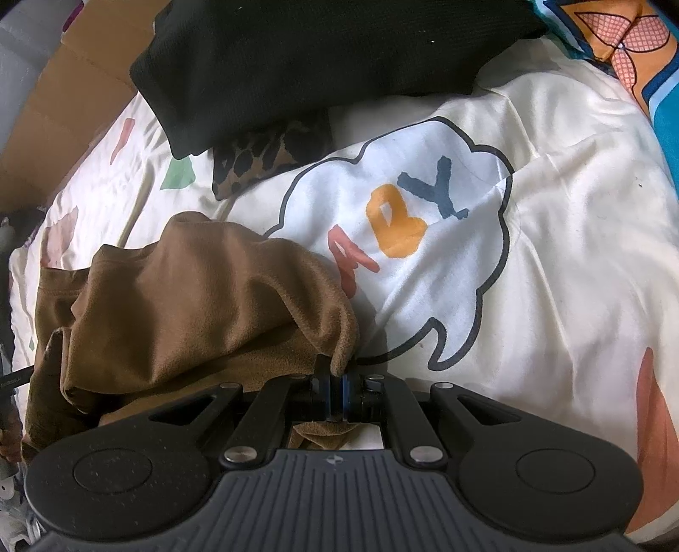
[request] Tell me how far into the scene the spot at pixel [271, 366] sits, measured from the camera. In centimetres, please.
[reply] 14.4 cm
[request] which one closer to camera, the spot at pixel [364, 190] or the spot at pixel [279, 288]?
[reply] the spot at pixel [279, 288]
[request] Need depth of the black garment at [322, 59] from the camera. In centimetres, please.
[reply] 15.4 cm
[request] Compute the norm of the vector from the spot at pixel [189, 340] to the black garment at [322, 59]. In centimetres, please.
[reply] 17.4 cm
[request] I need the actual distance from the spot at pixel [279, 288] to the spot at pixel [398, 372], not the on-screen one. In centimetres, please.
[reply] 7.1 cm
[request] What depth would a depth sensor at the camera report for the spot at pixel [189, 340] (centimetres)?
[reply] 13.9 cm
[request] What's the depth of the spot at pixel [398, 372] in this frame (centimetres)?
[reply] 15.0 cm
